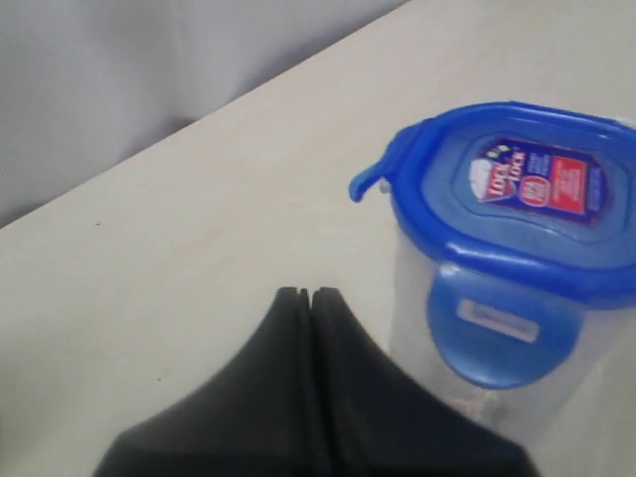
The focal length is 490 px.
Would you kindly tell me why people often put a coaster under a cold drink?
A coaster keeps moisture from the glass from marking the table.
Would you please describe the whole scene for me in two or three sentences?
A clear plastic container with a blue lid stands on a pale, cream-coloured surface at the right. The dark tips of a gripper reach in from the bottom of the photo, and a greyish-white area fills the upper left corner.
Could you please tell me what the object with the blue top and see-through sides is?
It is a plastic storage container with a clip-on lid.
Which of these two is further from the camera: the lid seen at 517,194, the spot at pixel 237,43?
The spot at pixel 237,43.
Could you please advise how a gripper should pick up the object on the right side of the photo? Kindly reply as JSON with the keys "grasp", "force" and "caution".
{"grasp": "hold it by the sides of its body, below the lid", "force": "gentle but firm", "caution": "avoid pulling on the lid's tabs, as it might come open"}
